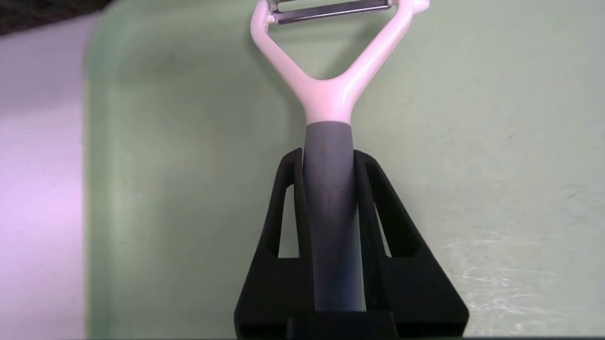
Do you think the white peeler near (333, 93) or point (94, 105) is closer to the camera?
white peeler near (333, 93)
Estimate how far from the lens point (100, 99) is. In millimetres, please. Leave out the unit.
169
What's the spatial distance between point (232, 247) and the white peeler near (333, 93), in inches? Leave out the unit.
3.4
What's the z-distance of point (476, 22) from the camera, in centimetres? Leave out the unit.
14.7
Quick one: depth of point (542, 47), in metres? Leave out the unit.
0.142
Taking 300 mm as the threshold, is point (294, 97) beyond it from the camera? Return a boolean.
False
